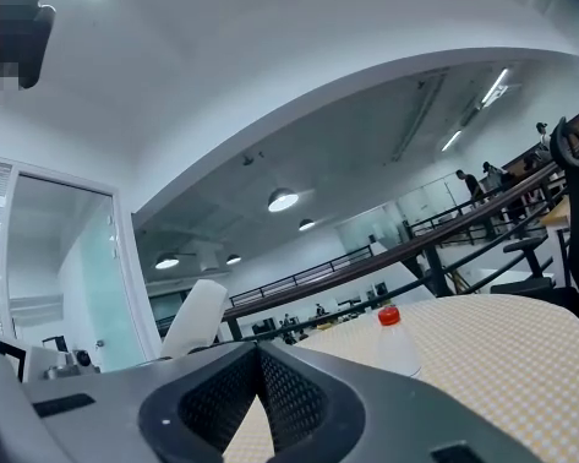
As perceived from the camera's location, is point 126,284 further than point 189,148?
No

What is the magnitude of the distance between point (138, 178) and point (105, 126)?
0.870 metres

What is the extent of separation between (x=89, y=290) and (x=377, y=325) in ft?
6.972

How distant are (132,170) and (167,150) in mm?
604

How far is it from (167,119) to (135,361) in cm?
238.0

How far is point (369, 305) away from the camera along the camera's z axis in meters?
0.969

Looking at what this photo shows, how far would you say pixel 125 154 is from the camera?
157.2 cm

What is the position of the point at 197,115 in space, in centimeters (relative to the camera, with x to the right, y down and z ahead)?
(-79.7, -109.1, 144.3)

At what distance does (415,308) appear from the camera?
0.655 metres

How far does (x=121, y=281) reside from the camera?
43.62 inches

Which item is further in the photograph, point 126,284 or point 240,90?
point 240,90

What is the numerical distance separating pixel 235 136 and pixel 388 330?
1.454 m

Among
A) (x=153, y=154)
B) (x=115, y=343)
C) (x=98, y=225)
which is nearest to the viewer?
(x=115, y=343)

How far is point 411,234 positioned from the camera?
5.373 metres

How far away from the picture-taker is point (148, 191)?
1450mm

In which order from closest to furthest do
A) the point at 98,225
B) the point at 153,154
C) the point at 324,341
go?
the point at 324,341 < the point at 98,225 < the point at 153,154

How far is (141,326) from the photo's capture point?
105.6 cm

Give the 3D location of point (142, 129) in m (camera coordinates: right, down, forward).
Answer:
(-1.715, -1.315, 1.698)

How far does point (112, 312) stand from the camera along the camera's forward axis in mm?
1030

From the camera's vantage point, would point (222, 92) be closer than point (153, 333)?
No

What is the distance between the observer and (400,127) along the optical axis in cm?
422.7

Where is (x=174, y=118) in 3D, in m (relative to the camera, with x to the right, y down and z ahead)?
(-1.127, -1.209, 1.544)

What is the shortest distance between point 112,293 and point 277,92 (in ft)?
6.907
